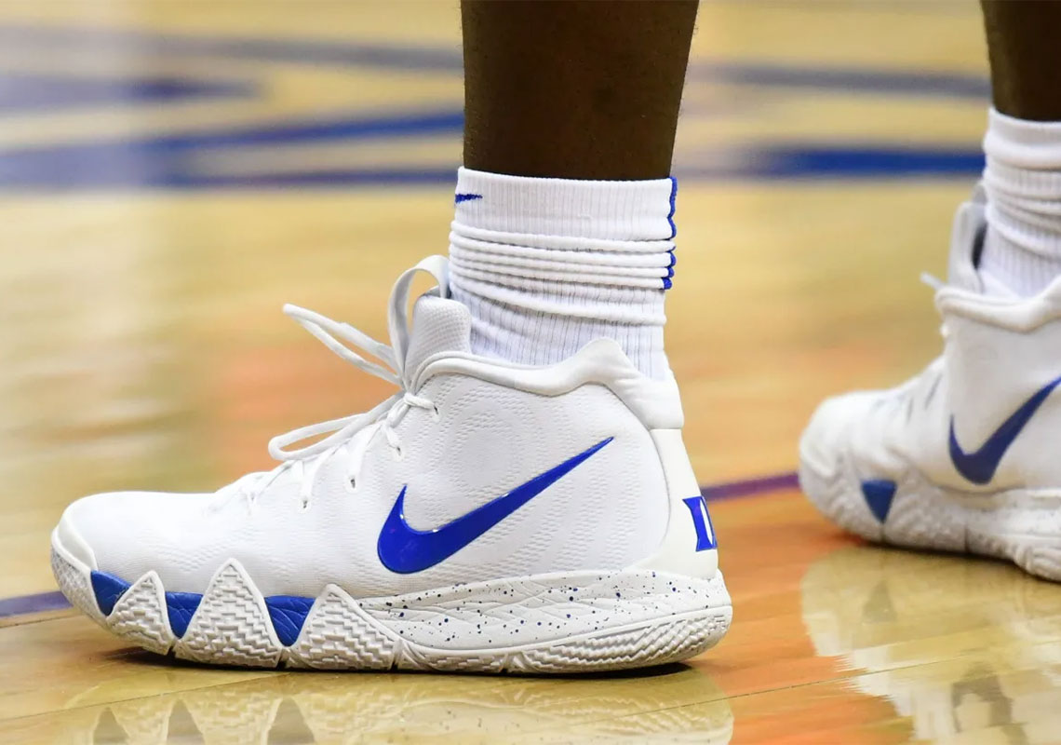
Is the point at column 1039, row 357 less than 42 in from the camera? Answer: No.
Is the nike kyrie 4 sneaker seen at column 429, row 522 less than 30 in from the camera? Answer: No.
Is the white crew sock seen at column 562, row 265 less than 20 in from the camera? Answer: No.
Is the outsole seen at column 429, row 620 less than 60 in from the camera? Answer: Yes.
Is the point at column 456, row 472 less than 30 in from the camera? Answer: No.
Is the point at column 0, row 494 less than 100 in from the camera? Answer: Yes.
